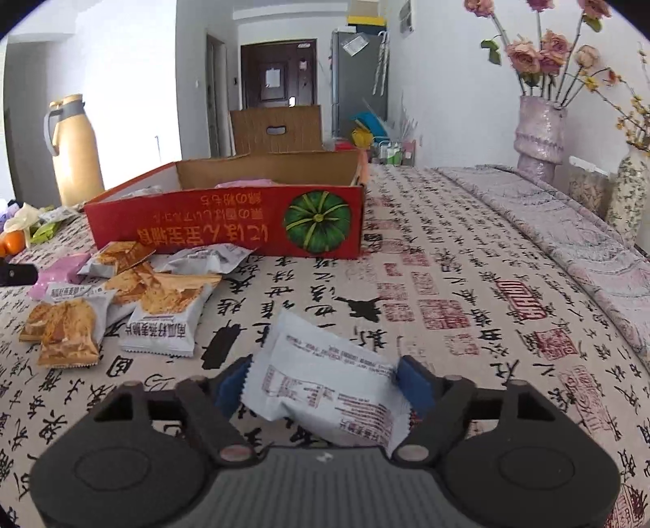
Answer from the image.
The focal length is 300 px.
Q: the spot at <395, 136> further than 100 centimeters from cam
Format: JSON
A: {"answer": true}
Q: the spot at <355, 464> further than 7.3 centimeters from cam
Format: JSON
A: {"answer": false}
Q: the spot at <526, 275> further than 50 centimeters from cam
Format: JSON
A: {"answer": false}
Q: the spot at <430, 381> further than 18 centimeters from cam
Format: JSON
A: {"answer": false}
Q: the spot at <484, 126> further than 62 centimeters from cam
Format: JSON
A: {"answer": true}
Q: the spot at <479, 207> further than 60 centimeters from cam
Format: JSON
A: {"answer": false}
